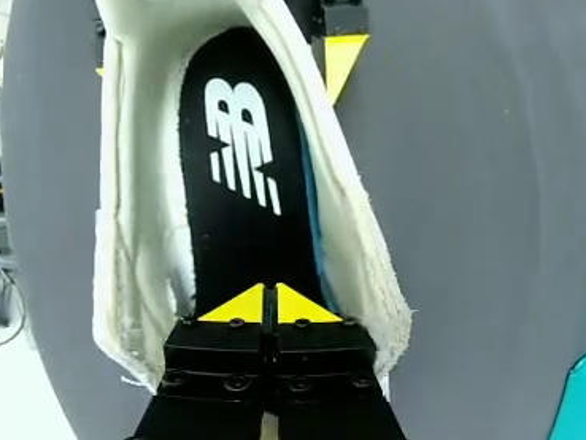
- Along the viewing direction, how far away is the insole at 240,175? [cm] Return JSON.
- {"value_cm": 13.2}
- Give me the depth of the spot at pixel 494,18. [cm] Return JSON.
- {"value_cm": 16.1}
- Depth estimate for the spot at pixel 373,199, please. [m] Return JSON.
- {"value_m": 0.175}
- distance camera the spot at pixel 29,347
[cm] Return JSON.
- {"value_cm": 65.0}
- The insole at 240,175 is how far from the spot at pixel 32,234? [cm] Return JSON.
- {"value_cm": 17.2}
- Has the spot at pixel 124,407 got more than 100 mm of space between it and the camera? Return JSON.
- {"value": true}
